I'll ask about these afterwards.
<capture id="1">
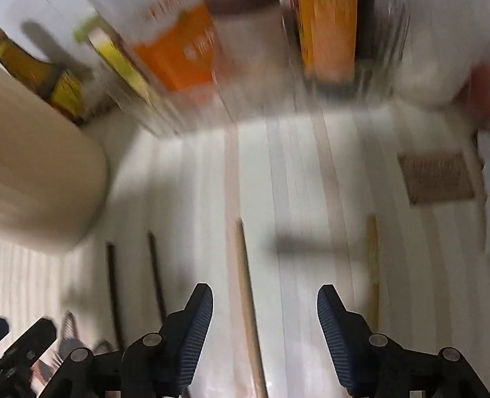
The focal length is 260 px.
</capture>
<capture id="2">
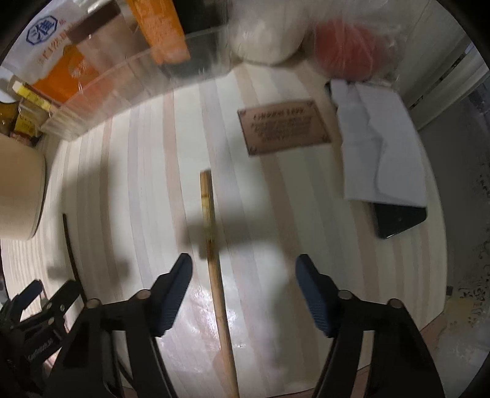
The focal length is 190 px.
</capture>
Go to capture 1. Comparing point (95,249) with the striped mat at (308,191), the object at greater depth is point (95,249).
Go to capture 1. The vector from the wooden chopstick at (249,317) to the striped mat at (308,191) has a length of 0.105 metres.
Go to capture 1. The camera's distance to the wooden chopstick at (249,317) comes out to 0.173 metres.
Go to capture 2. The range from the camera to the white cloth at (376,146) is 0.129 metres.
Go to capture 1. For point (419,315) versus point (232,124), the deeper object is point (232,124).
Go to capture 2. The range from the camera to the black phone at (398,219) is 0.129 metres.
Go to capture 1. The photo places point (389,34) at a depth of 0.147 metres.
